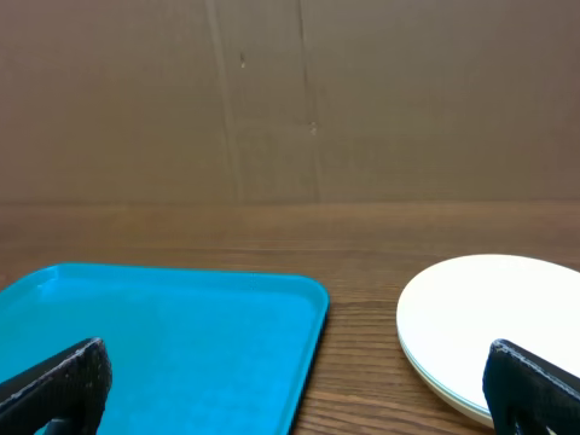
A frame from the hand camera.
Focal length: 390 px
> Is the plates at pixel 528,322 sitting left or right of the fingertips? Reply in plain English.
Measured against the claw, the plates at pixel 528,322 lies right.
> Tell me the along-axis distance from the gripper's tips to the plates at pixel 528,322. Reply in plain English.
Only counting the approach direction, the plates at pixel 528,322 is forward of the fingertip plane by 19.6 centimeters.
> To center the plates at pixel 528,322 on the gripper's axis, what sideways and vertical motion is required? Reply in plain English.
In the end effector's frame, pointing the fingers straight at the plates at pixel 528,322 calls for a shift of 20.0 centimeters right and 15.1 centimeters down.
